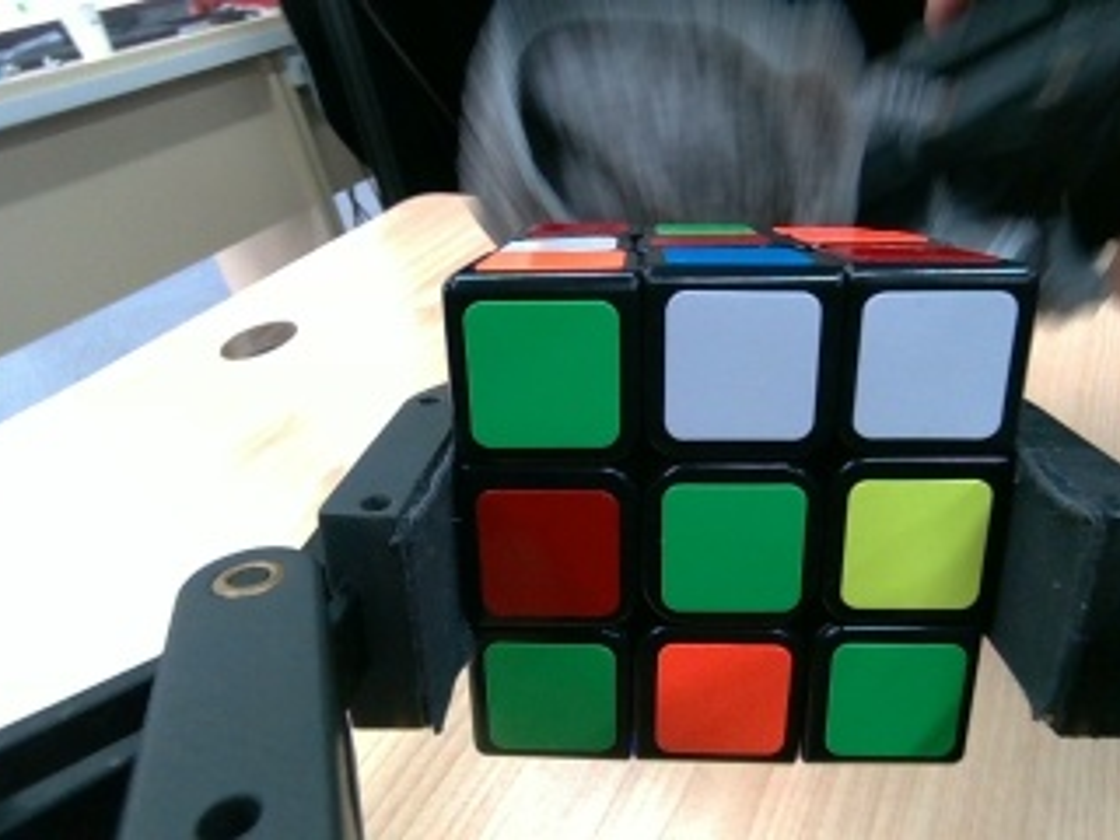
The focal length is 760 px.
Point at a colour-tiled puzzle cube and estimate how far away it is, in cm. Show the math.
Pixel: (740, 386)
Opposite edges: (456, 491), (1009, 491)
Size in the image = 1009 − 456 = 553 px
True size ≈ 6.1 cm
Distance from the camera = focal length × true size / size in the image = 760 × 6.1 / 553 = 8.4 cm
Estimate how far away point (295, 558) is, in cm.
7.4
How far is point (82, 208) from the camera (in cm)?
135.0
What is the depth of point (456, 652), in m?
0.086
